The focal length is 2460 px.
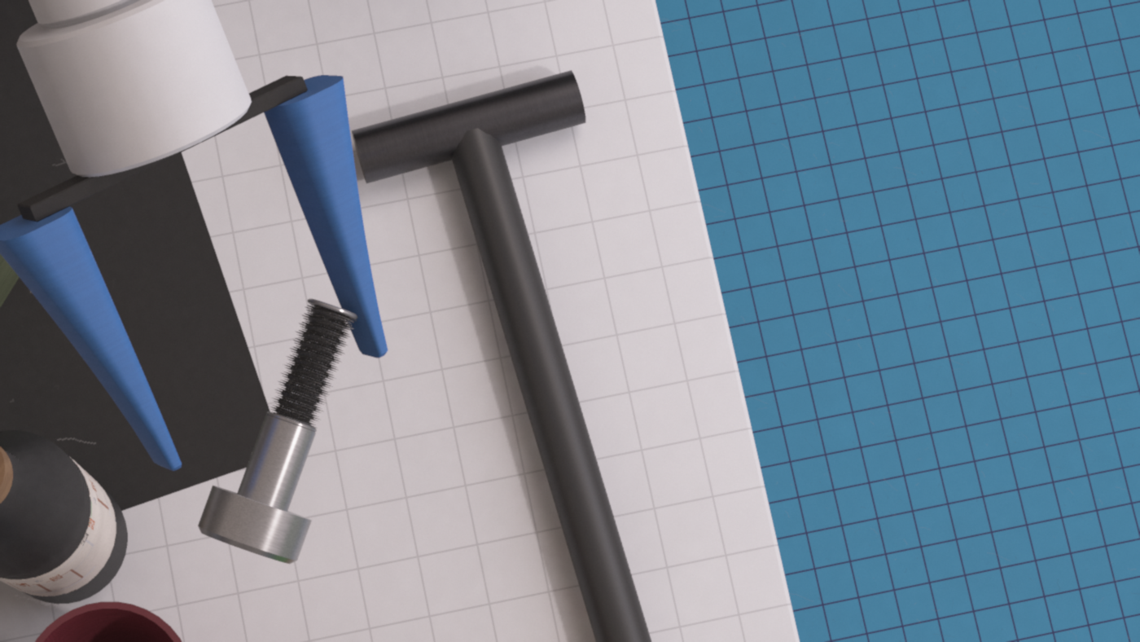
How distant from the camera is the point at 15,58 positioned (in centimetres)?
119.8

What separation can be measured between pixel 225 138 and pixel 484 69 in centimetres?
13.1

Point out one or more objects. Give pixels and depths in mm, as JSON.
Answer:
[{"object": "bolt", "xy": [281, 449], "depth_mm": 881}]

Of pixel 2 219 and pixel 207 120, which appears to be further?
pixel 2 219

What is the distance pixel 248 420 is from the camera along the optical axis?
1.167m

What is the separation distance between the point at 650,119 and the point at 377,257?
5.90 inches

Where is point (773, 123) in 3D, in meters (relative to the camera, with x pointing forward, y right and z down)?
(2.101, 0.174, -0.169)

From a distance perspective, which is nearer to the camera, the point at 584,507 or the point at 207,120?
the point at 207,120

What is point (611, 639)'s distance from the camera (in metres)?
1.129

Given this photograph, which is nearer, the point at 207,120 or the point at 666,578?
the point at 207,120

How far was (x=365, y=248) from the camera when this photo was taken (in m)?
0.887

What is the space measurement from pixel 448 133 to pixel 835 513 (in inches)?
37.03

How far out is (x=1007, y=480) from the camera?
2.047 meters

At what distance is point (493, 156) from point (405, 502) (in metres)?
0.170

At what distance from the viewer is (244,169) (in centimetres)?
119.1

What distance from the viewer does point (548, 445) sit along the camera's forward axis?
1147mm

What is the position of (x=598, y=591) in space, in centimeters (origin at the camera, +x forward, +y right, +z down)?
(113.3, 1.3, 12.5)

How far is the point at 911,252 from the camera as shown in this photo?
2.083m
